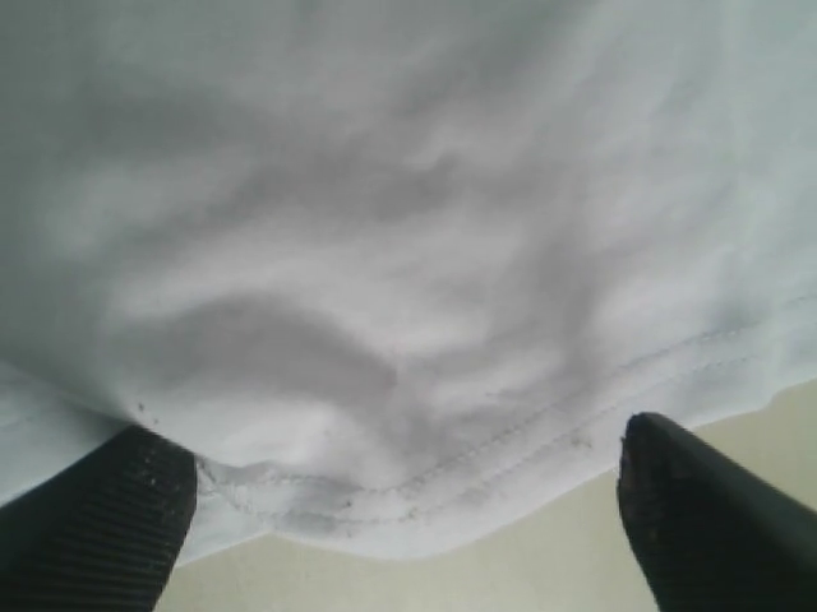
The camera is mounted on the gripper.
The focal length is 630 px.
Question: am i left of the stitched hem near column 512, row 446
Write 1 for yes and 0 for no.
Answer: 1

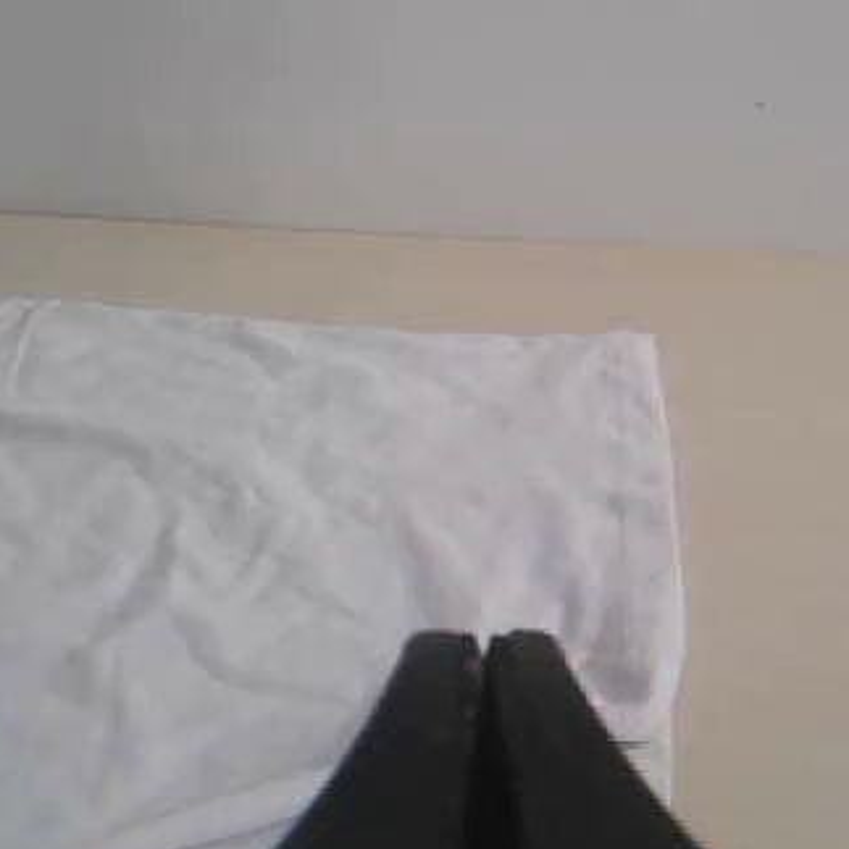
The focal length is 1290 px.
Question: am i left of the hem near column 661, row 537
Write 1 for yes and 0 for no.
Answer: 1

